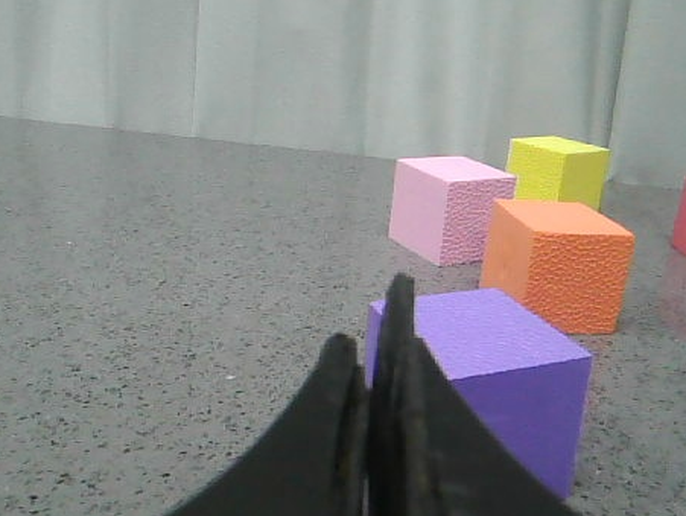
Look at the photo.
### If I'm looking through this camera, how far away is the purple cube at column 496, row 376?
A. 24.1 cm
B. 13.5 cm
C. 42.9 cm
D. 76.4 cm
A

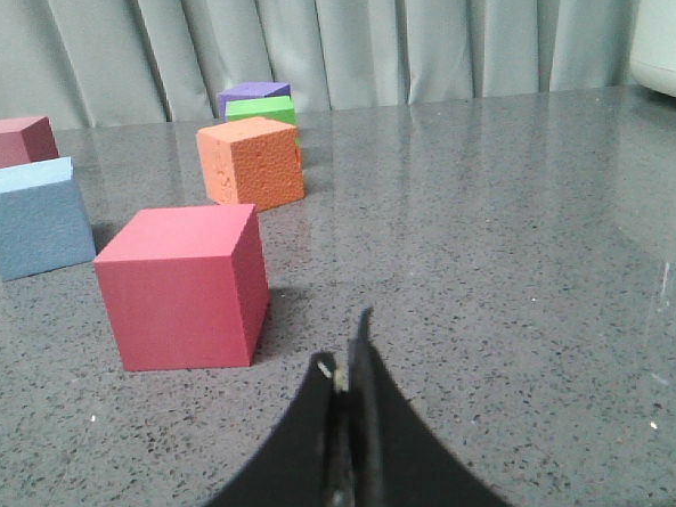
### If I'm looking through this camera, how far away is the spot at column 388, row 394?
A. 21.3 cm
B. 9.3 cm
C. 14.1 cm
B

